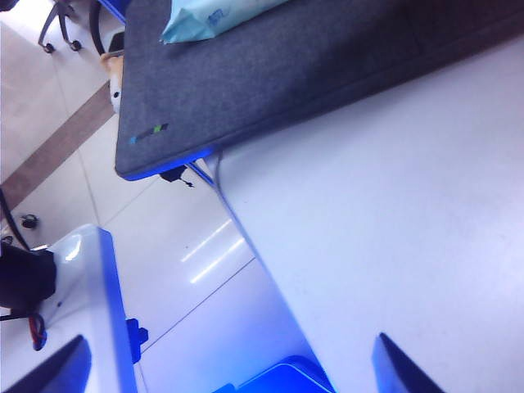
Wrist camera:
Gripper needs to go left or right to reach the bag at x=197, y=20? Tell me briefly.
Should be left.
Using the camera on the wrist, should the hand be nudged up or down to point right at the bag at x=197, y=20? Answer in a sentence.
Go up to aim at the bag at x=197, y=20.
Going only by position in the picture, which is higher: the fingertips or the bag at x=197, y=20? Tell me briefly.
The bag at x=197, y=20 is higher in the picture.
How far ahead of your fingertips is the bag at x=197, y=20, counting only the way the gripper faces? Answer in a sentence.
It's 35.5cm.
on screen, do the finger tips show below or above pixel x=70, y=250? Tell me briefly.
In the image, the finger tips are below pixel x=70, y=250.
